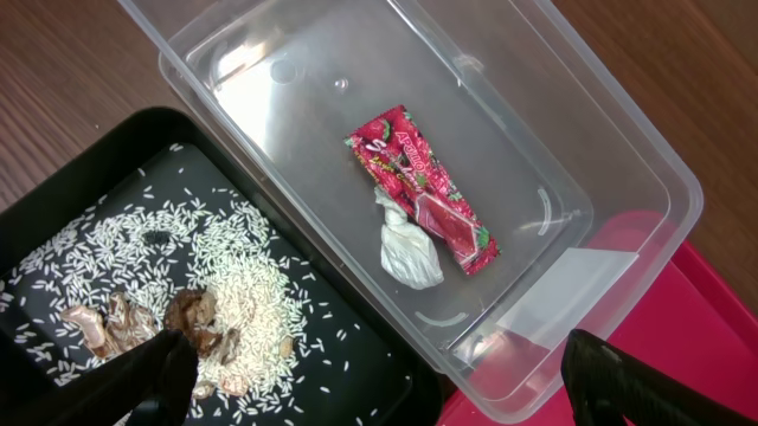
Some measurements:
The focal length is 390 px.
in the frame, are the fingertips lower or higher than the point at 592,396 higher
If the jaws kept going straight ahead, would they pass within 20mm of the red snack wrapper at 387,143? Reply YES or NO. YES
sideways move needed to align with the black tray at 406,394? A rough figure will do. 20mm right
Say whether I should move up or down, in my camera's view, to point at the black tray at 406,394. down
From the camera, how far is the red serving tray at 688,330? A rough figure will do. 325mm
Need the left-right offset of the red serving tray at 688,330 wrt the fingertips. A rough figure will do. 264mm right
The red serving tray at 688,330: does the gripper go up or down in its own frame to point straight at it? down
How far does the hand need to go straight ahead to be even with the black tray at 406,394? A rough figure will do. 121mm
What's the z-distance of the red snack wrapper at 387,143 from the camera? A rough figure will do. 280mm
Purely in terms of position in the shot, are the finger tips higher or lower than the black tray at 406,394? higher
